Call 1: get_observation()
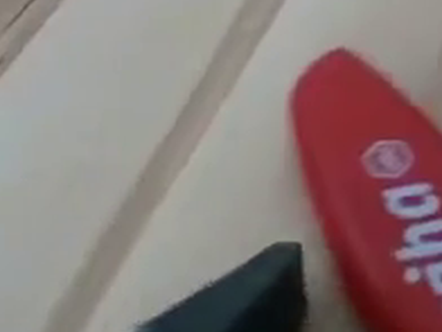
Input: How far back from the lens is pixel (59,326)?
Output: 4.2 inches.
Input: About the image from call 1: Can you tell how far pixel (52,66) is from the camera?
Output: 5.3 inches.
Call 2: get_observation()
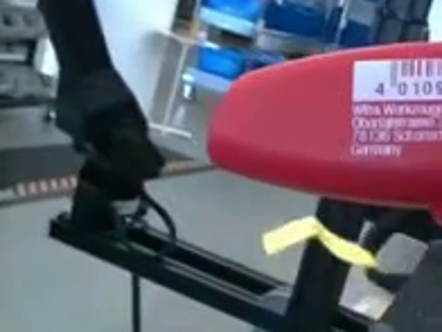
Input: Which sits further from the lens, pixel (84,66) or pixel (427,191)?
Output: Pixel (84,66).
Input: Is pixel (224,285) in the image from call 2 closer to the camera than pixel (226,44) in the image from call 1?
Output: No.
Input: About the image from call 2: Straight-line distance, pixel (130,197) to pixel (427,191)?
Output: 26.2 inches.
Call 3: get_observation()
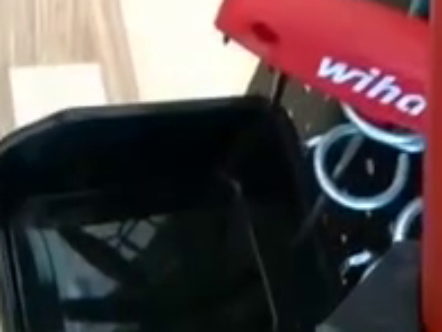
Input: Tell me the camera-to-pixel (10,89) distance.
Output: 15.8 inches.
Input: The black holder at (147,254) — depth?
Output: 12.3 inches.
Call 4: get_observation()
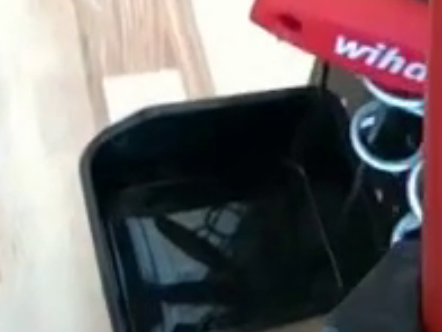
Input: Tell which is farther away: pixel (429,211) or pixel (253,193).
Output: Pixel (253,193).
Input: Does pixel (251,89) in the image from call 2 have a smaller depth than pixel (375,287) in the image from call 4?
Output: No.
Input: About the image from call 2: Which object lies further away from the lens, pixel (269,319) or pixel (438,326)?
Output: Pixel (269,319).
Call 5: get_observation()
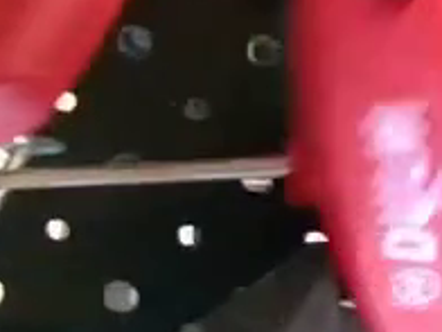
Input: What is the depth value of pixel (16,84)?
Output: 3.6 inches.
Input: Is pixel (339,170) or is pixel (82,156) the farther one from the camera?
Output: Pixel (82,156).
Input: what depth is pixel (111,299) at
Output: 6.1 inches.
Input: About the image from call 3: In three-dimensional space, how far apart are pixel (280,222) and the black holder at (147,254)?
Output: 2.2 inches.
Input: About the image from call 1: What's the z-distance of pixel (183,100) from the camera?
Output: 4.7 inches.
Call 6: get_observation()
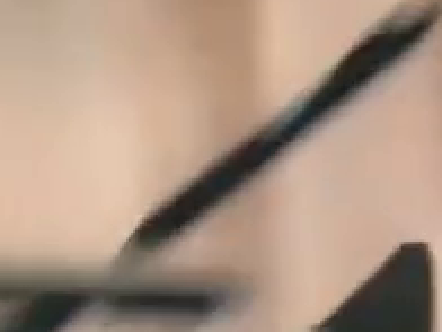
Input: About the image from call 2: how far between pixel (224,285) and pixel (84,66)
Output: 9.8 inches.
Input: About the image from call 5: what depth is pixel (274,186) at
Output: 5.9 inches.
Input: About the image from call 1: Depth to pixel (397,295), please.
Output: 3.4 inches.
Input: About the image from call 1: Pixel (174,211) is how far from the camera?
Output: 4.3 inches.
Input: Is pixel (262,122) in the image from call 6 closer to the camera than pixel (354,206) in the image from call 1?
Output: No.
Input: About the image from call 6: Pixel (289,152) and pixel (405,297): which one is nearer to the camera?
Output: Pixel (405,297).
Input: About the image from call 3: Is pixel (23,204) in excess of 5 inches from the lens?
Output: Yes.
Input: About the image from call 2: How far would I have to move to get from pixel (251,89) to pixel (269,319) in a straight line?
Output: 22.3 inches.
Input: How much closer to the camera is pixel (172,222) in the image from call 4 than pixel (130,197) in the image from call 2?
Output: 16.4 inches.
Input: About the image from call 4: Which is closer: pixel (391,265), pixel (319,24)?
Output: Pixel (391,265).
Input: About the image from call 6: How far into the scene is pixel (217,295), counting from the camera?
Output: 9.6 inches.
